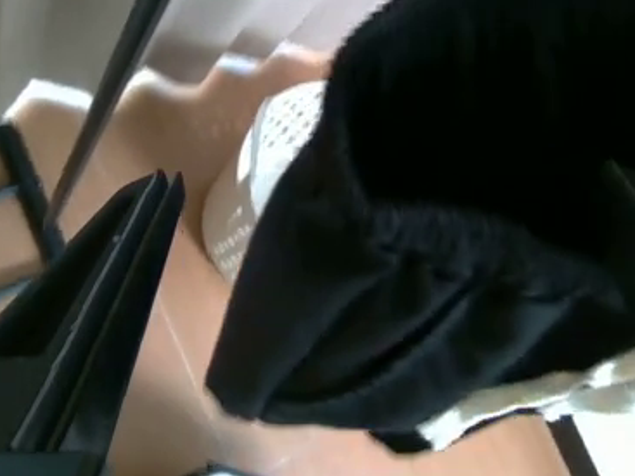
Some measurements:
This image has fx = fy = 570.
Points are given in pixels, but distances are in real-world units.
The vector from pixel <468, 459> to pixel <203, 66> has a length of 108.2 cm.
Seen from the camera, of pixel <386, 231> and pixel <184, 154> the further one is pixel <184, 154>.
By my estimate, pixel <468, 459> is 135.5 cm from the camera.
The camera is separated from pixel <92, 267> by 12.8 cm.
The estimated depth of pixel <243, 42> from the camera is 121.2 cm.
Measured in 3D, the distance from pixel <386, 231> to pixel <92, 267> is 6.6 cm.
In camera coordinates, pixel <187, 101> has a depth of 122.1 cm.
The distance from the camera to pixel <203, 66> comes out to 114.7 cm.
